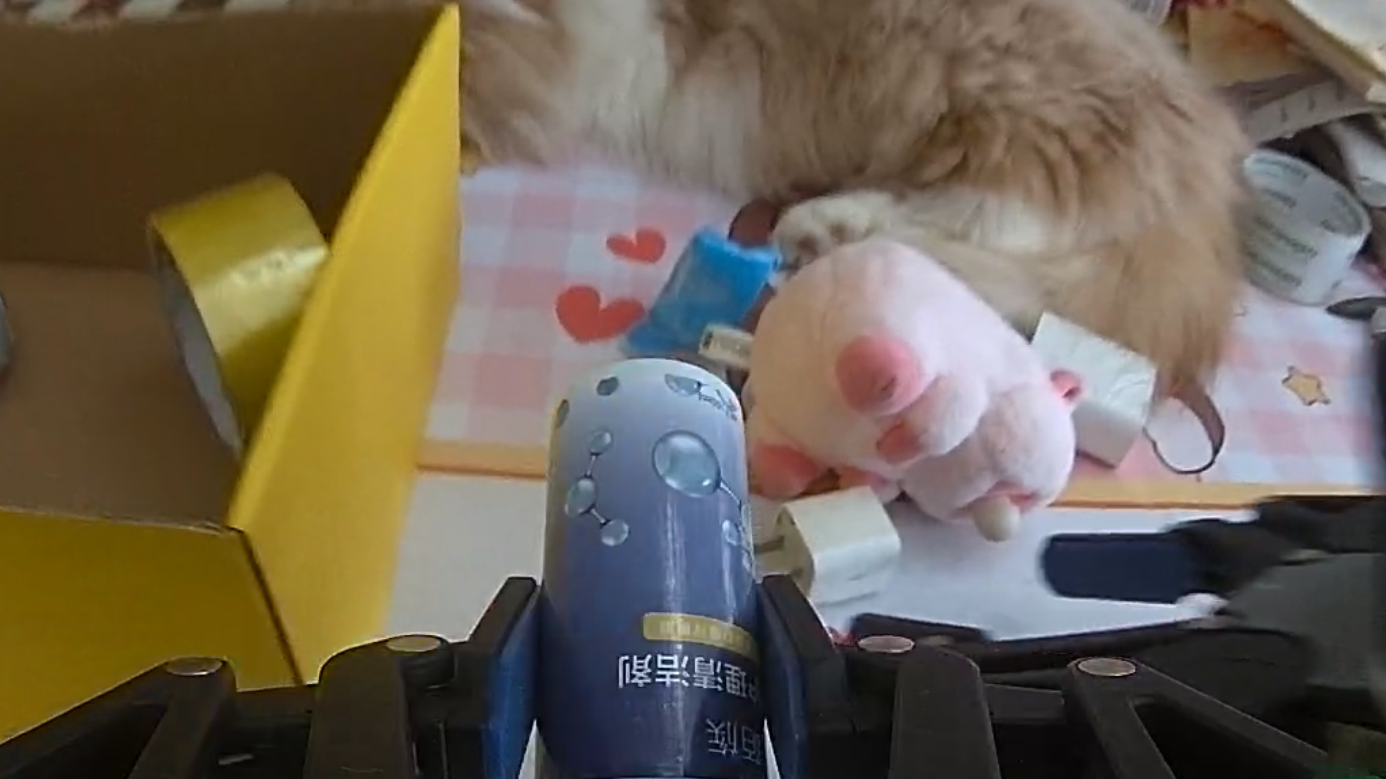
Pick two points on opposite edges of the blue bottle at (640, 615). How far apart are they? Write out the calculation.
Real size: about 3.0 cm
Edges: (537, 617), (760, 614)
Size in the image = sqrt((760 - 537)^2 + (617 - 614)^2) = 223 px
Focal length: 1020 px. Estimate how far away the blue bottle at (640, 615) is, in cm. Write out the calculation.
Depth = focal length * real size / size in the image = 1020 * 3.0 / 223 = 13.7 cm
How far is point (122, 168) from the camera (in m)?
0.34
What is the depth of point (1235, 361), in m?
0.40
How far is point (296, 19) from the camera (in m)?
0.30
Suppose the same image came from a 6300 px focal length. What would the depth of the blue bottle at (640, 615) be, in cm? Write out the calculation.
Depth = focal length * real size / size in the image = 6300 * 3.0 / 223 = 84.8 cm
